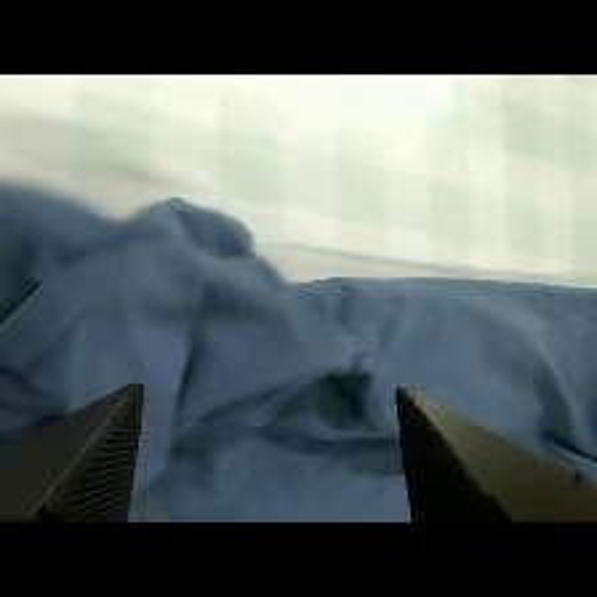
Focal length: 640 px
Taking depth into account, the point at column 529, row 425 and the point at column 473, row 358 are 2.8in apart.
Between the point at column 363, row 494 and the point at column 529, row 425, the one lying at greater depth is the point at column 529, row 425.
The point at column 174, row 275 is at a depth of 13.0in.
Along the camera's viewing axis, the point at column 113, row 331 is 12.3in out.
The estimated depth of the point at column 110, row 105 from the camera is 13.3in.
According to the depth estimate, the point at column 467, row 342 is 17.2in from the camera.
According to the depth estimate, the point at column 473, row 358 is 17.2in from the camera.
